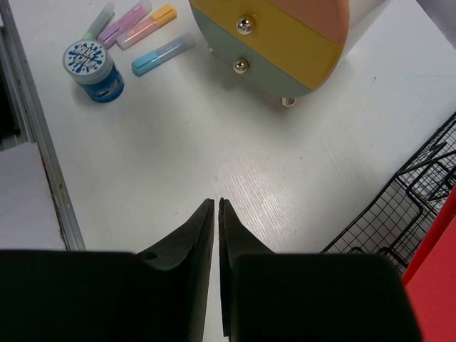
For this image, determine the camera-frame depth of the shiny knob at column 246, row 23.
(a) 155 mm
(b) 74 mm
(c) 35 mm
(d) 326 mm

d

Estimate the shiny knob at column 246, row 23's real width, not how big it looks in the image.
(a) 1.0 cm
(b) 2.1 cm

b

